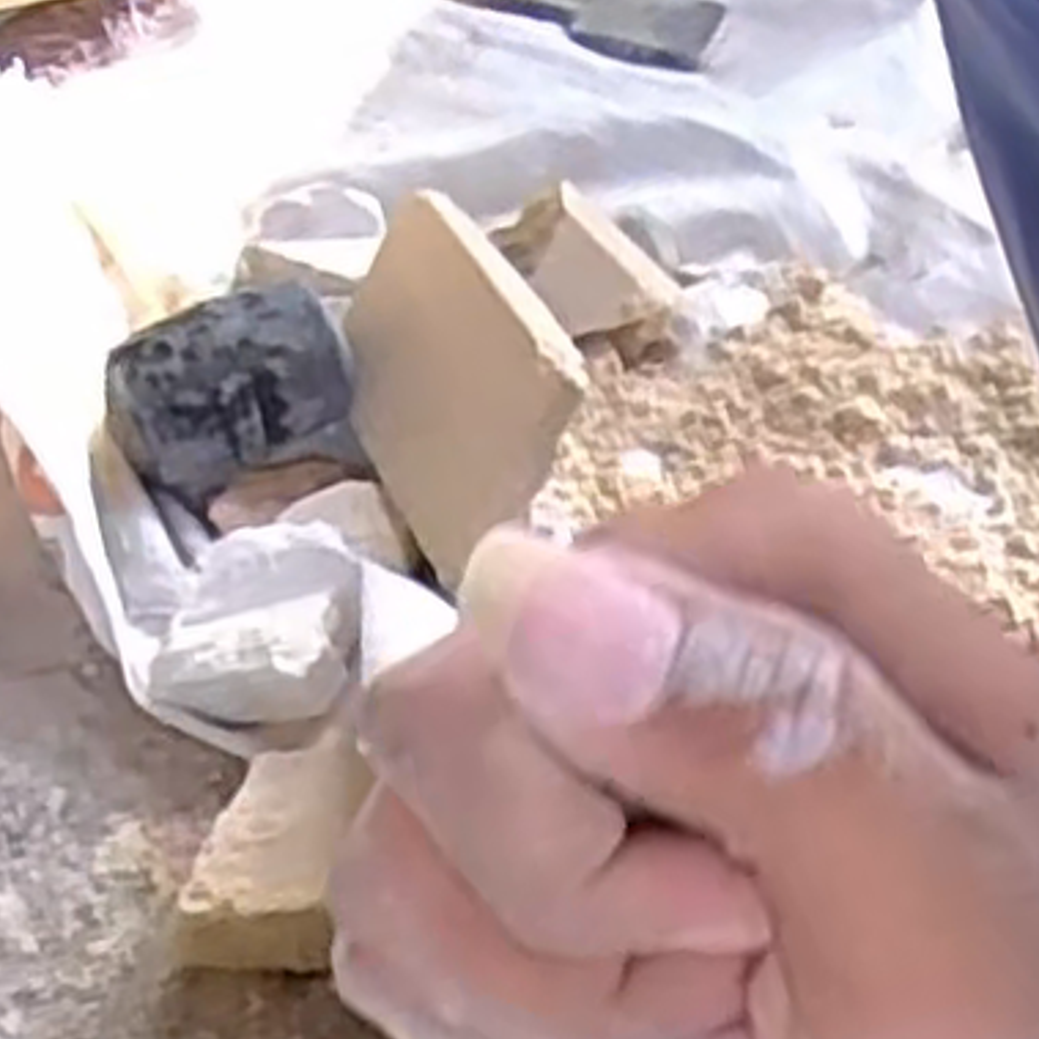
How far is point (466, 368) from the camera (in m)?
0.751
